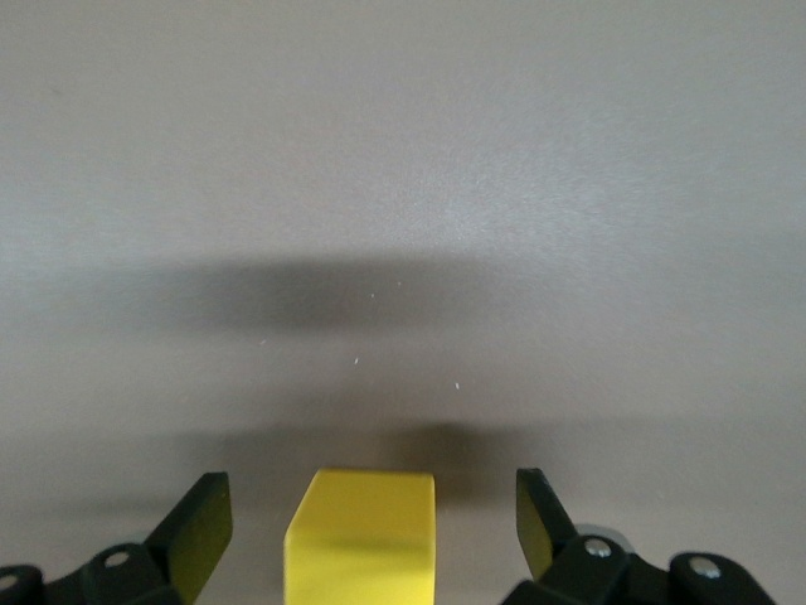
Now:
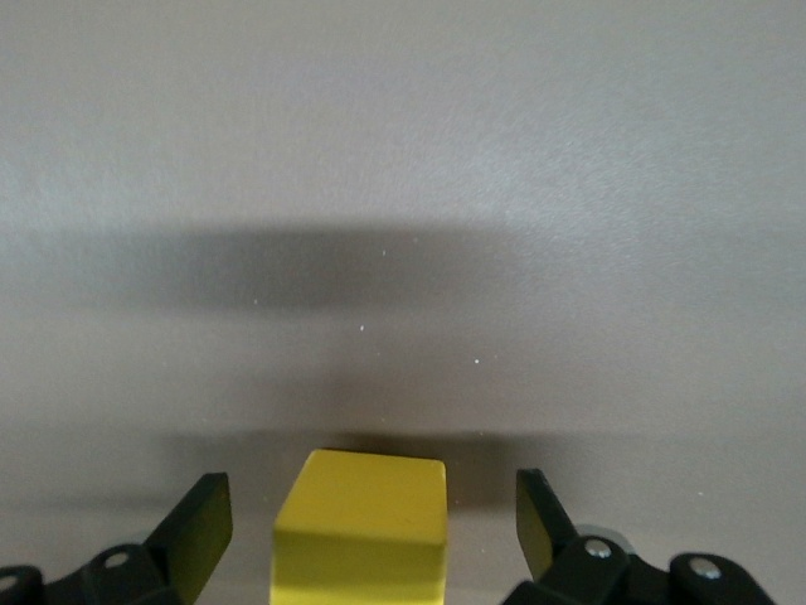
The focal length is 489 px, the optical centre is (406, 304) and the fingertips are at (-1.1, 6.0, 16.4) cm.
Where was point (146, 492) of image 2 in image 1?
[155, 495]
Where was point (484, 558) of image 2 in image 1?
[484, 551]
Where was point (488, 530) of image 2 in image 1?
[487, 522]
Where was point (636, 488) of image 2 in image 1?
[632, 473]
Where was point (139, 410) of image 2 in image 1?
[150, 422]
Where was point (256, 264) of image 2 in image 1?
[261, 295]
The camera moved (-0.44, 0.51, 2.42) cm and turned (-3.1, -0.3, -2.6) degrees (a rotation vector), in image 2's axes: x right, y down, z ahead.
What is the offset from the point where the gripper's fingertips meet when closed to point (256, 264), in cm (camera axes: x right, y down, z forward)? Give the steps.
In image 1: (261, 295)
Lens distortion: small
With the camera's turn undone = (261, 295) rotated by (3.1, 0.3, 2.6) degrees = (265, 262)
Shift in x = 265 - 256 = 9 px, too small to triangulate
Estimated depth ≈ 17.1 cm
Right of the camera = (x - centre x) × depth / focal length = (256 - 406) × 17.1 / 489 = -5.2 cm
Down from the camera = (y - centre y) × depth / focal length = (264 - 304) × 17.1 / 489 = -1.4 cm
Offset = (right, down, depth) - fingertips = (-5.2, -1.4, 17.1) - (-1.1, 6.0, 16.4) = (-4.1, -7.4, 0.7) cm
Would the fingertips close on that exact spot? no
